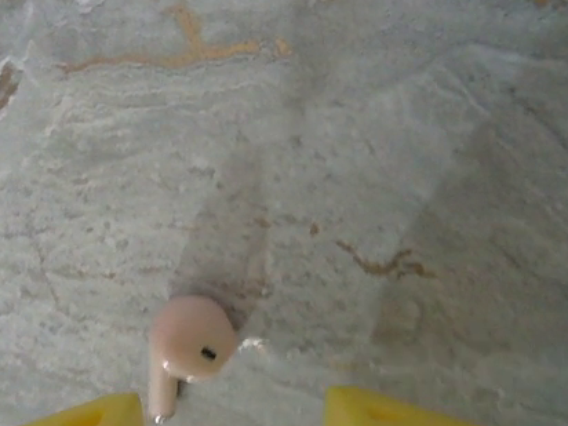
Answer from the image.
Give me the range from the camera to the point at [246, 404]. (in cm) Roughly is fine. It's roughly 11 centimeters from the lens.
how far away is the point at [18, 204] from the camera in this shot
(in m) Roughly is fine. Approximately 0.12 meters.
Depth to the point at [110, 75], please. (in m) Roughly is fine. I'd say 0.10 meters.
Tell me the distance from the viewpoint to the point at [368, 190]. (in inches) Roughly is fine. 4 inches from the camera.
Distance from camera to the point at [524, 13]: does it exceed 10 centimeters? No
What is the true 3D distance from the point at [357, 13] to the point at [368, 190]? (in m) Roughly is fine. 0.03 meters
